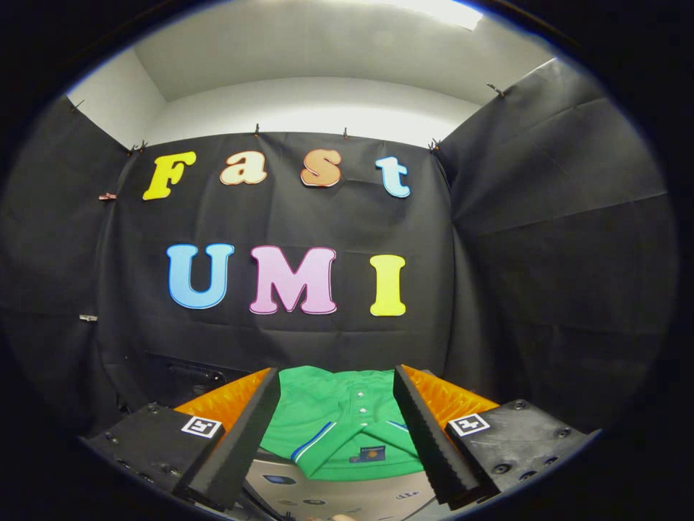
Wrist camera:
### depth check: the green shirt at column 340, row 427 vs the point at column 470, row 213, which is farther
the point at column 470, row 213

### Report the depth value at the point at column 204, row 339. Roughly is fine. Spell it out.
seventy-eight centimetres

### Depth ordering question: the point at column 440, row 290 in front of the point at column 431, row 171 relative to the camera?
yes

### Roughly how far is the point at column 470, row 213 from the green shirt at column 340, row 427 in the actual scene? Roughly is fine. Spell it out.
one hundred two centimetres

### Is the point at column 330, row 141 at a shallower depth than the point at column 459, row 346?
no

### How far is the point at column 440, row 290 located from the point at column 323, row 161? Roughly is fine. Spell it out.
ninety-one centimetres

### Depth reading at the point at column 323, row 161? Roughly is fine. Spell it out.
one hundred nine centimetres

